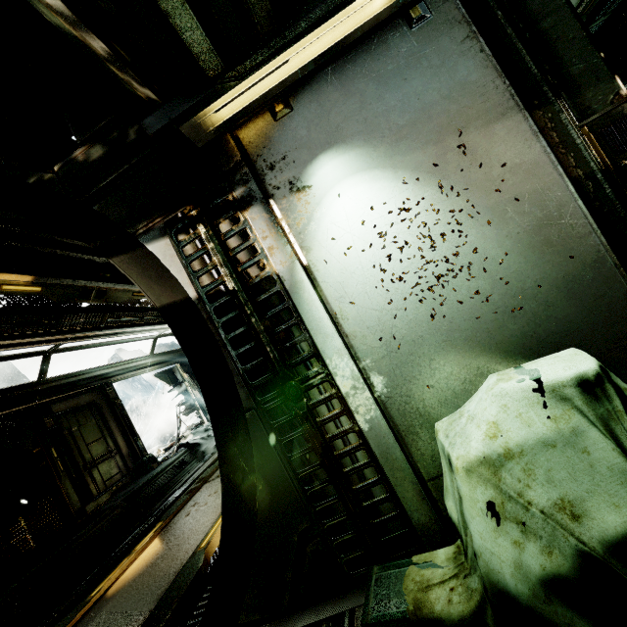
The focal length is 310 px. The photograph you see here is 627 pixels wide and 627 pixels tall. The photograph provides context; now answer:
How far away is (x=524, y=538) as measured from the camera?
119 cm

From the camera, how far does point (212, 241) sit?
221 cm

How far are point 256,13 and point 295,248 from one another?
1202 mm

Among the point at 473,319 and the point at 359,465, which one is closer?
the point at 473,319

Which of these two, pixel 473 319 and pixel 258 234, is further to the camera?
pixel 258 234

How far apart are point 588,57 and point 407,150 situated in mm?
1093

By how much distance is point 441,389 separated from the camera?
6.47ft

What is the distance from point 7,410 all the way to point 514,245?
909 cm

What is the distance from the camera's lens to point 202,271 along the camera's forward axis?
2.22 metres

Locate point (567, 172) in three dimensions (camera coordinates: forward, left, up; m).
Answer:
(1.83, -1.48, 0.82)

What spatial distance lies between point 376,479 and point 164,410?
28.1m

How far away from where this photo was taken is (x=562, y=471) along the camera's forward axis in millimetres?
1245

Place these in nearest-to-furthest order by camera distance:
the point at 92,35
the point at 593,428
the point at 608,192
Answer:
the point at 593,428 → the point at 92,35 → the point at 608,192

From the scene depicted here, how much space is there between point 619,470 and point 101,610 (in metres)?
5.10

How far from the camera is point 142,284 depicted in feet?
7.47

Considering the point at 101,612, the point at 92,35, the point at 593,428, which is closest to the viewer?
the point at 593,428

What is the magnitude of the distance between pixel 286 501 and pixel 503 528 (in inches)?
53.8

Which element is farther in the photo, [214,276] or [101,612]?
[101,612]

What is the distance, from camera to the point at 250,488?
85.2 inches

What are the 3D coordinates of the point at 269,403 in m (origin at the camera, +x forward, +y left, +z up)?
(2.16, 0.30, -0.62)

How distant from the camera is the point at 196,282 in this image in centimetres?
223

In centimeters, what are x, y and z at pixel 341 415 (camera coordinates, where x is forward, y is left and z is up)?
(208, -19, -68)

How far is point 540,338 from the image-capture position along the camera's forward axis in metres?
1.87
